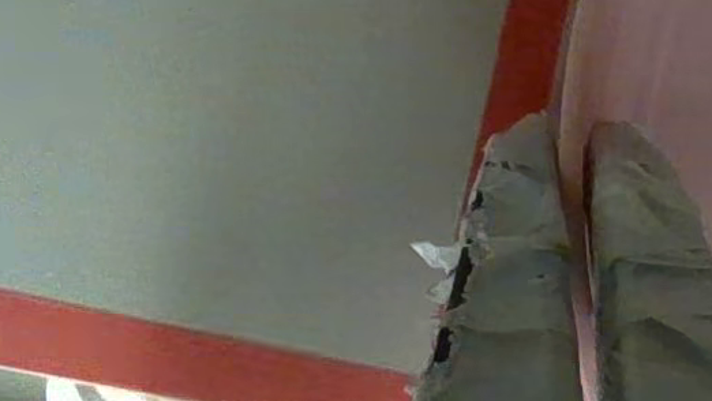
Need the farther of the red-edged grey shelf located at x=30, y=4 and the point at x=705, y=40 from the camera. -> point at x=705, y=40
What's the depth of the point at x=302, y=388 in this frame (cm)? Digits only. -> 11.7
From this vantage point, how far off is the point at x=96, y=313 (cm)? Digits only. -> 11.3
